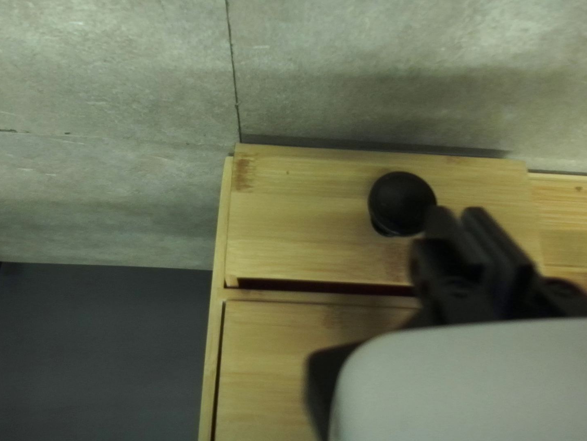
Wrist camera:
Can you estimate how wide the round black knob seen at (402, 202) actually is? (Unit: cm)

3.1 cm

How far apart, point to point, are the drawer seen at (301, 221) and the round black knob seen at (402, 202)? (Unit: cm)

5.0 cm

What's the distance to the drawer seen at (301, 221) from the camera position? (Unit: cm)

21.9 cm

